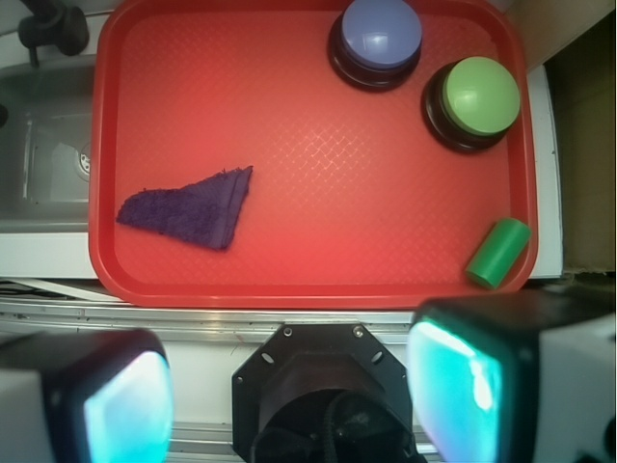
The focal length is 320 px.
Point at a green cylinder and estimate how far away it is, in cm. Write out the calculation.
Location: (498, 252)
Edge pixels: (478, 283), (520, 221)
Size in the image = √((520 − 478)² + (283 − 221)²) = 75 px
Real size ≈ 6.8 cm
Distance = focal length × real size / size in the image = 320 × 6.8 / 75 = 29.0 cm
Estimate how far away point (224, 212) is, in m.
0.28
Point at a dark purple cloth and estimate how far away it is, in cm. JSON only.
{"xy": [193, 208], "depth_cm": 28.1}
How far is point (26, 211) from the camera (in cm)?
29.3
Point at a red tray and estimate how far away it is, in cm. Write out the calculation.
Location: (309, 289)
Edge pixels: (93, 154), (532, 154)
Size in the image = 532 − 93 = 439 px
Real size ≈ 41.2 cm
Distance = focal length × real size / size in the image = 320 × 41.2 / 439 = 30.0 cm
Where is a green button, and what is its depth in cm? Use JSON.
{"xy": [479, 95], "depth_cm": 27.3}
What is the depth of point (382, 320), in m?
0.29
